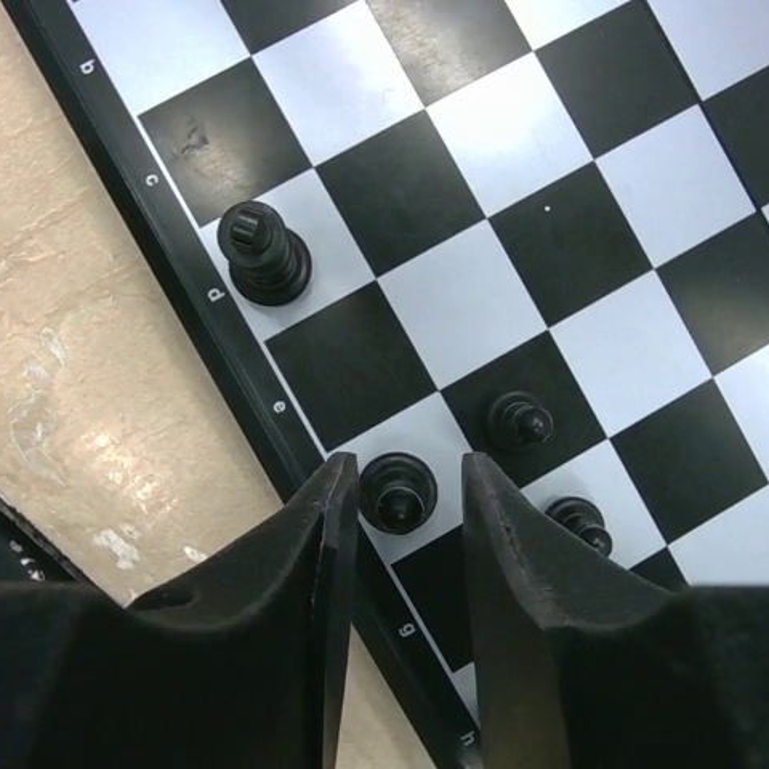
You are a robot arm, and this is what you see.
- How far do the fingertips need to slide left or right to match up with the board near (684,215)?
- 70 mm right
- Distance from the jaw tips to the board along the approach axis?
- 65 mm
